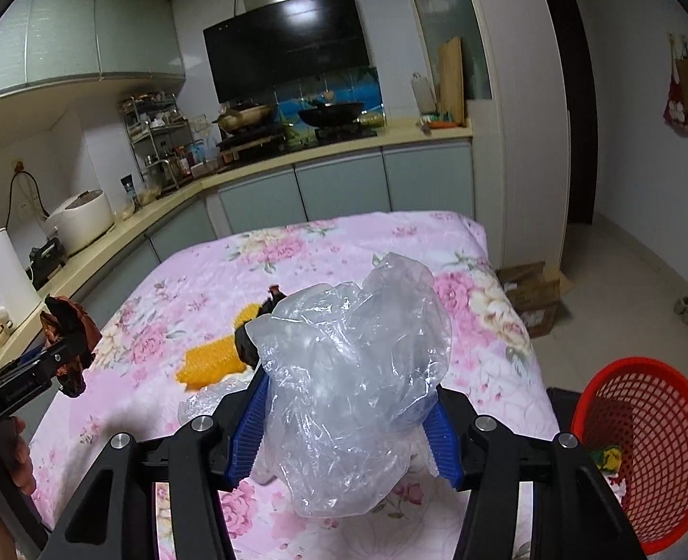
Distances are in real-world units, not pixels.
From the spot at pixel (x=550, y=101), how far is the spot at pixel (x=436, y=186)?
As the crow flies, the spot at pixel (x=550, y=101) to the spot at pixel (x=436, y=186) is 61.3 centimetres.
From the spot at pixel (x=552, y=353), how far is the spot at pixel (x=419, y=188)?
As the crow flies, the spot at pixel (x=552, y=353) to the spot at pixel (x=419, y=188) is 87.6 centimetres.
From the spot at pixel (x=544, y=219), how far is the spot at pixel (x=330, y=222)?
As the crow flies, the spot at pixel (x=544, y=219) to the spot at pixel (x=330, y=222) is 88.6 centimetres.
